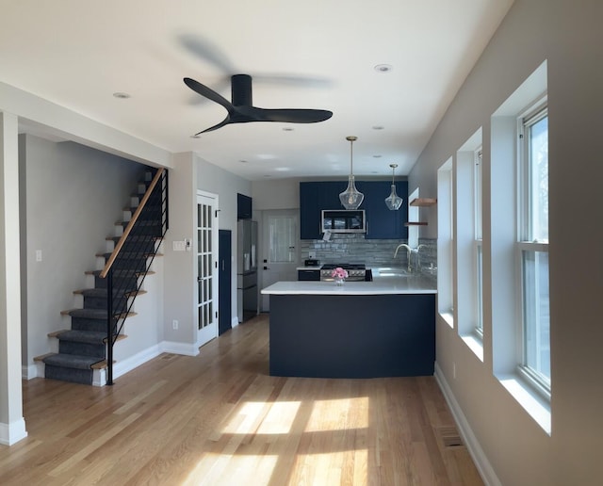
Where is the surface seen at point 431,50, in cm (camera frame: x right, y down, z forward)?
(76, -113, 241)

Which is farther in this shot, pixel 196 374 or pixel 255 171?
pixel 255 171

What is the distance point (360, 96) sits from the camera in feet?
10.5

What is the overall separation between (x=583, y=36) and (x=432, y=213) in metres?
3.30

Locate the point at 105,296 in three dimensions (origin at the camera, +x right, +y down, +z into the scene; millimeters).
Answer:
(-2243, 611, 4738)

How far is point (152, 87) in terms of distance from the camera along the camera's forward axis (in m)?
2.96

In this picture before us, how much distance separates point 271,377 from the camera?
4.23 meters

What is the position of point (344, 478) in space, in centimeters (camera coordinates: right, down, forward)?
(25, 139, 242)

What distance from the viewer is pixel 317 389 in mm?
3902

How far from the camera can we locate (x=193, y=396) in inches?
147

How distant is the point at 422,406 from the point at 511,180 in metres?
2.10

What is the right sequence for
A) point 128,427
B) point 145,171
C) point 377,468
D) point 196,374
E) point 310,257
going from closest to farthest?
1. point 377,468
2. point 128,427
3. point 196,374
4. point 145,171
5. point 310,257

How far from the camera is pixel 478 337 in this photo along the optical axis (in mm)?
3043

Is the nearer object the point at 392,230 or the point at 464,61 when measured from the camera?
the point at 464,61

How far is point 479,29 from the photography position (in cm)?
217

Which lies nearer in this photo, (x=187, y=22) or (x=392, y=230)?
(x=187, y=22)

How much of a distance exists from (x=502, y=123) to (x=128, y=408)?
351cm

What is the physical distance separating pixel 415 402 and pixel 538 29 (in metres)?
2.92

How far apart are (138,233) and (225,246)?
1.33 meters

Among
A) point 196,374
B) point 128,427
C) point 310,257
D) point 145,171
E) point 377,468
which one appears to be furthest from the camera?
point 310,257

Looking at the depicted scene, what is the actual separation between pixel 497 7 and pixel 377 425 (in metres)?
2.78

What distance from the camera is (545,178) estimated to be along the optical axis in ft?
6.41

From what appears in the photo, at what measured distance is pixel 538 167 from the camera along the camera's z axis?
2.04 metres
